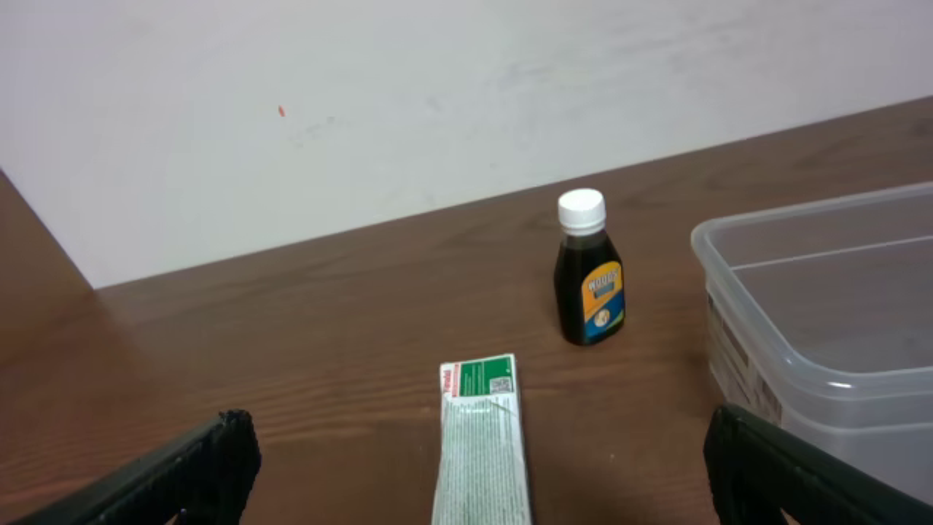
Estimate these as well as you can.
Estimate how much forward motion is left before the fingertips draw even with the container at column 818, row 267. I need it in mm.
180

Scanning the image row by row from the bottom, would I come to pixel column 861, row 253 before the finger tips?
no

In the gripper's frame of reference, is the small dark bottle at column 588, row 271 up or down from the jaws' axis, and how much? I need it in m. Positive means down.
0.073

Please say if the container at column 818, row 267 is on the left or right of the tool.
right

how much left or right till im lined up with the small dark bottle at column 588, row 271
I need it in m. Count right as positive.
0.079

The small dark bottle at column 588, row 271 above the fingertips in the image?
yes

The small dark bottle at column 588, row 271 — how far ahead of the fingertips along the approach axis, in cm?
21.3

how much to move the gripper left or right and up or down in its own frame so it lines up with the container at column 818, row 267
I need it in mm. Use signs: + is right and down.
(208, 53)

